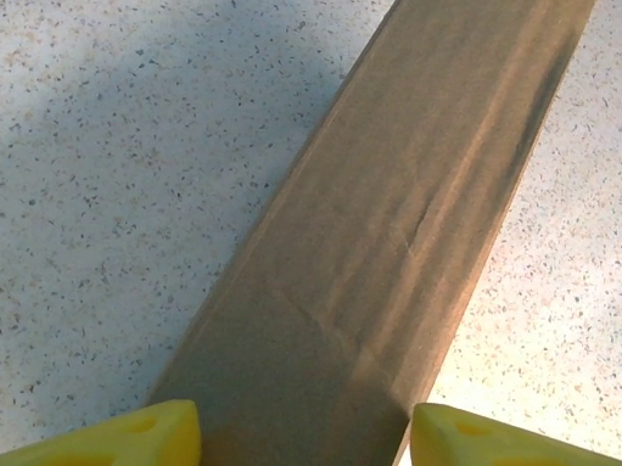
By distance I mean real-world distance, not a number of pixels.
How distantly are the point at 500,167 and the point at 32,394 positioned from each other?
0.234 metres

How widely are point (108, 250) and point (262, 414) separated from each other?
0.613ft

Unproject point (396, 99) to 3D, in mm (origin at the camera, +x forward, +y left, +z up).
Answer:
(131, -23, 36)

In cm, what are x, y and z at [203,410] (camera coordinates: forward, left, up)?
(9.7, 2.3, -3.7)

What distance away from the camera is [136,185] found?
26.6 cm

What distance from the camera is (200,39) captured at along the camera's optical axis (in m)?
0.300

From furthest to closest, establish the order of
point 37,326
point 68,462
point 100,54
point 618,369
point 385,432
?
point 618,369
point 100,54
point 37,326
point 385,432
point 68,462

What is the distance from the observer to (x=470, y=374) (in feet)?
0.976

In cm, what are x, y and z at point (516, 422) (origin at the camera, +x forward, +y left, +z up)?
(29.8, -13.1, -12.1)

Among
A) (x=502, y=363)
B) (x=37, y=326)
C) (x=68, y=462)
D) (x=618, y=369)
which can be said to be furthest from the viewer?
(x=618, y=369)

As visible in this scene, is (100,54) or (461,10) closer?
(461,10)

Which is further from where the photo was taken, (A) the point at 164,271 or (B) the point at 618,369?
(B) the point at 618,369

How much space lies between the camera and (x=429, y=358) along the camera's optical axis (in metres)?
0.106

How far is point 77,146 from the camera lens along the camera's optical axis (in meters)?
0.262

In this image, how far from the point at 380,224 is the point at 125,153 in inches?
7.88

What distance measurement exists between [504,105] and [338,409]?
0.093 meters

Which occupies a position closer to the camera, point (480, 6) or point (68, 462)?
point (68, 462)

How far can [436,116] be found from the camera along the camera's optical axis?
5.10 inches

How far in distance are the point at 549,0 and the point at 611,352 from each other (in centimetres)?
27.7

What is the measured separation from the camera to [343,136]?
0.127 meters

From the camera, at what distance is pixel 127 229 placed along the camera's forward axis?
0.259m

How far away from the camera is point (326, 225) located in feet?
0.381

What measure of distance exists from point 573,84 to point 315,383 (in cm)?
38.3
